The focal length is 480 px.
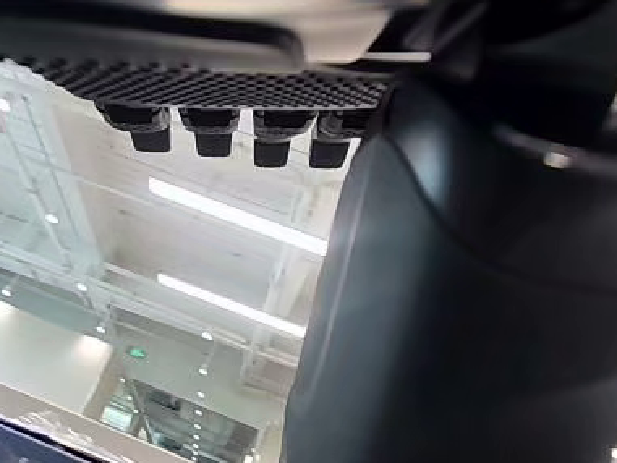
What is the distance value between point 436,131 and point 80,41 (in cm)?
3.9

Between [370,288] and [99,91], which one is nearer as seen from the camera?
[370,288]

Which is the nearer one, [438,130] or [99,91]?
[438,130]

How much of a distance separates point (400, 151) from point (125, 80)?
45 mm

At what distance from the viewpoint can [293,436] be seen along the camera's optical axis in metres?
0.071

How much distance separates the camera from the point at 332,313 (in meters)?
0.062

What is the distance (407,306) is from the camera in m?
0.052

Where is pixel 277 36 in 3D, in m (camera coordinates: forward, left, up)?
(0.049, 0.003, 0.020)

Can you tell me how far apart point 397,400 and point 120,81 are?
0.197 feet

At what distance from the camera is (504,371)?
0.163 ft

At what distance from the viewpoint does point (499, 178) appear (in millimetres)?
48

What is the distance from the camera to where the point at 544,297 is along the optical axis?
48 mm

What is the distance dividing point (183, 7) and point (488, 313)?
0.135ft

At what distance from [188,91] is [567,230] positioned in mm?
59

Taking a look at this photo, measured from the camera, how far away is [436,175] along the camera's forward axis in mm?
50

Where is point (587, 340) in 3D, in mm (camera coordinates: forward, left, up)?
(49, -26, -10)

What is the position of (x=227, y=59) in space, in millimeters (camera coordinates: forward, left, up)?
(54, 9, 20)

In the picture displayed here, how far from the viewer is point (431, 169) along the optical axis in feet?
0.163

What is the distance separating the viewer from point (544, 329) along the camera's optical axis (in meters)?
0.049

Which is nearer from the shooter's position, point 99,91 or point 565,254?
point 565,254

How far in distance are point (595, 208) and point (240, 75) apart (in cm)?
4.3
